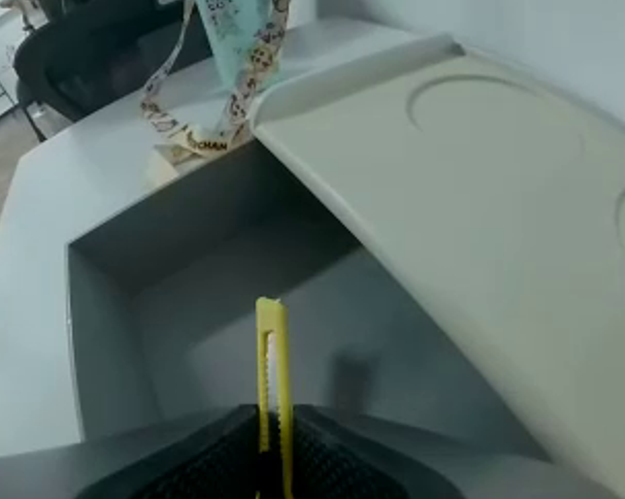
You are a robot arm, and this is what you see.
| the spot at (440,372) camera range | 12.6 centimeters |
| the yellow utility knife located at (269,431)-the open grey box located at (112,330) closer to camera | the yellow utility knife |
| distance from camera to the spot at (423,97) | 13.9 centimeters |
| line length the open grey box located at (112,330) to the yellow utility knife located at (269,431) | 8.6 centimeters |
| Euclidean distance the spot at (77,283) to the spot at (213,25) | 27.9 centimeters |
